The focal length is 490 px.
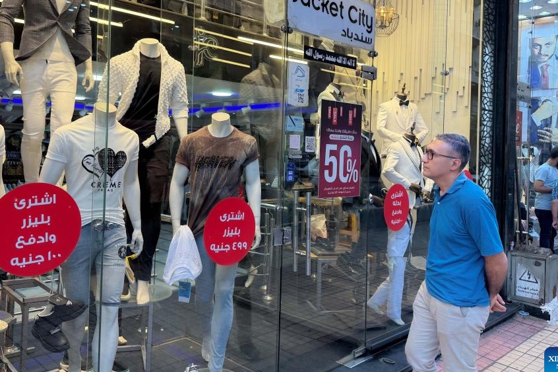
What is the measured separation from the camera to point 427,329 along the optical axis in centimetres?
247

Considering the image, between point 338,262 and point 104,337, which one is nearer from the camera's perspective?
point 104,337

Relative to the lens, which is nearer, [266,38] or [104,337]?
[104,337]

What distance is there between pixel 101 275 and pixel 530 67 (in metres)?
6.07

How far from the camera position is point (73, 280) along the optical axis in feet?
6.68

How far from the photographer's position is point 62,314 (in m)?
2.04

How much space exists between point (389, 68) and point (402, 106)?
33 cm

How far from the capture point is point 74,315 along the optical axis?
207 centimetres

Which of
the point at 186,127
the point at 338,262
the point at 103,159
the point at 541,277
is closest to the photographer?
the point at 103,159

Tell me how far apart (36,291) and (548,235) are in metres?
6.63

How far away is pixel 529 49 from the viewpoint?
20.7 ft

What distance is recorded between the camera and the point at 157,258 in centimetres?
245

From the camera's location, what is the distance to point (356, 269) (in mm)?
3880

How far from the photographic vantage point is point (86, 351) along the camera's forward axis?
6.96ft

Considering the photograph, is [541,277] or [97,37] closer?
[97,37]

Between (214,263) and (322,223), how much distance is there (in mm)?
1277

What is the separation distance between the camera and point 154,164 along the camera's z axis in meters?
2.41

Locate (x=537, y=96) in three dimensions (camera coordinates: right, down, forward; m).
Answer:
(3.42, -1.18, 6.63)

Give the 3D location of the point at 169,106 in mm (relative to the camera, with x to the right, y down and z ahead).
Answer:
(-547, -400, 2432)

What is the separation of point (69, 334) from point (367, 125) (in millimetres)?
2602

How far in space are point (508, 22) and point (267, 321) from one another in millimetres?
4353

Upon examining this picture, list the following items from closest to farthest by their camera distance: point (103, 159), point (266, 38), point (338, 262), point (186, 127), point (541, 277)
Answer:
point (103, 159) < point (186, 127) < point (266, 38) < point (338, 262) < point (541, 277)

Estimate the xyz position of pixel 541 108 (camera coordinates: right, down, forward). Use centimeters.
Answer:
(363, -107, 692)
